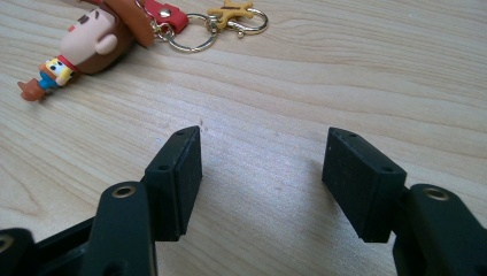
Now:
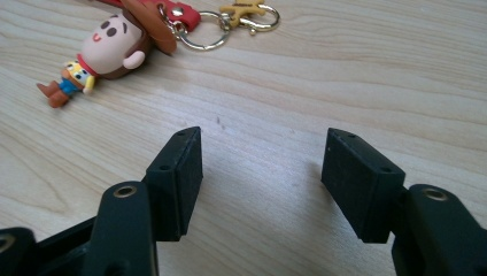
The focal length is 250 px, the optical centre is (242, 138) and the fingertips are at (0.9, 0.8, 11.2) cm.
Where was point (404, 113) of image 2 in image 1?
[391, 117]
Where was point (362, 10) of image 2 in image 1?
[351, 15]
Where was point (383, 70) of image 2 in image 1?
[370, 74]
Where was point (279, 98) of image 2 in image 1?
[264, 100]
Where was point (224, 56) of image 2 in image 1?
[211, 59]
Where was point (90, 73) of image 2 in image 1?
[66, 64]
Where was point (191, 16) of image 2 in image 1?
[178, 18]
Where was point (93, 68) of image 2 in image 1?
[68, 59]
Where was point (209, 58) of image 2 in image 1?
[195, 59]
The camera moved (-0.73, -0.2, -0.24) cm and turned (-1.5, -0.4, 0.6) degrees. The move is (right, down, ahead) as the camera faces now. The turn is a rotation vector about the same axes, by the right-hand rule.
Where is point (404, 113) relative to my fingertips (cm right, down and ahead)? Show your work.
Match in image 1: (391, 117)
Lens distortion: small, but the point shifts too little to triangulate reliably
Depth by eye ≈ 12.6 cm
Right of the camera = (x - centre x) · depth / focal length = (404 - 242) · 12.6 / 250 = 8.2 cm
Down from the camera = (y - centre y) · depth / focal length = (113 - 138) · 12.6 / 250 = -1.3 cm
Offset = (right, down, depth) - fingertips = (8.2, -1.3, 12.6) - (0.9, 0.8, 11.2) = (7.3, -2.1, 1.4) cm
Is that point where the fingertips would close? no
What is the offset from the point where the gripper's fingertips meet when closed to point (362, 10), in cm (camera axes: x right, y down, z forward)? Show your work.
Match in image 1: (351, 15)
Lens distortion: small
With the camera's turn undone = (351, 15) rotated by (1.5, 0.4, -0.6) degrees = (353, 5)
Disparity in x = 353 - 362 = -9 px, too small to triangulate
Depth by eye ≈ 16.2 cm
Right of the camera ≈ 7.9 cm
Down from the camera ≈ -8.4 cm
Offset = (right, down, depth) - fingertips = (7.9, -8.4, 16.2) - (0.9, 0.8, 11.2) = (7.0, -9.2, 5.0) cm
Is that point where the fingertips would close? no
